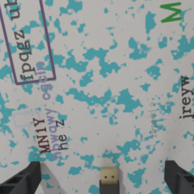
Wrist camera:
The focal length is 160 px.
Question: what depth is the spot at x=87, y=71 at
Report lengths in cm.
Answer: 11.4cm

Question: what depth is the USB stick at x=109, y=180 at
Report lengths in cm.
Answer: 12.1cm

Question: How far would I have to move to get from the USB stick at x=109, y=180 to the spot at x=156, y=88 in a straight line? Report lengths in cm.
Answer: 7.6cm

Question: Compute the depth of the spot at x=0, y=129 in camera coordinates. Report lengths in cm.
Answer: 12.2cm

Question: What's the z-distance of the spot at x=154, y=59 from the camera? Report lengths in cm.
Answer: 11.2cm

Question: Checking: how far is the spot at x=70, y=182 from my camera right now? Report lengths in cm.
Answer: 13.0cm

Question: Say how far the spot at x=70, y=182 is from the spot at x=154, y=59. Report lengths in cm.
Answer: 11.2cm

